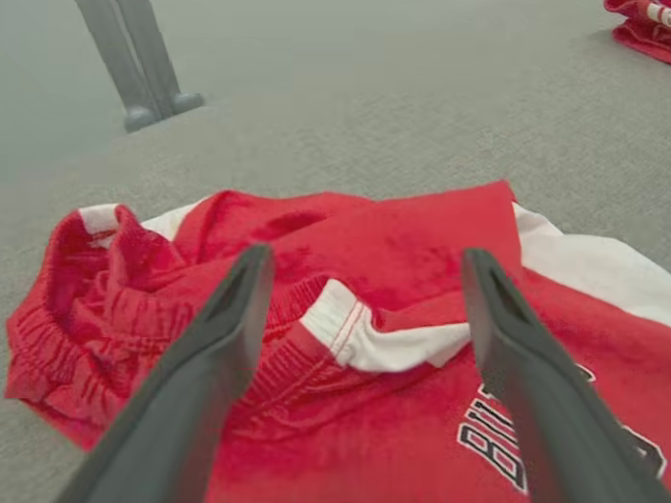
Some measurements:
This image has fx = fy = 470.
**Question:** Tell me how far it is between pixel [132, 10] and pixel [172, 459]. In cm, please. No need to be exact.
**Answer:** 62 centimetres

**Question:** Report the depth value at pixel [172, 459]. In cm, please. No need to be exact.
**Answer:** 6 centimetres

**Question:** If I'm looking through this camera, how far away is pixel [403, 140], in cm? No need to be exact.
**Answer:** 32 centimetres

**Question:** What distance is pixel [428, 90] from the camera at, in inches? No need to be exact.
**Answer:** 14 inches

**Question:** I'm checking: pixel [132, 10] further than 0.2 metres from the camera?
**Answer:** yes

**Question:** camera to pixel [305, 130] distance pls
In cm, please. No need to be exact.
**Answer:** 34 centimetres

